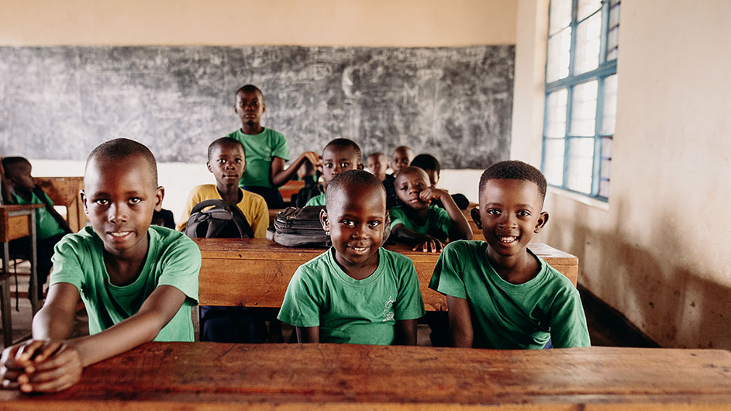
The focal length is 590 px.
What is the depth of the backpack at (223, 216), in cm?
268.0
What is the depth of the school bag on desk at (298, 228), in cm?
230.7
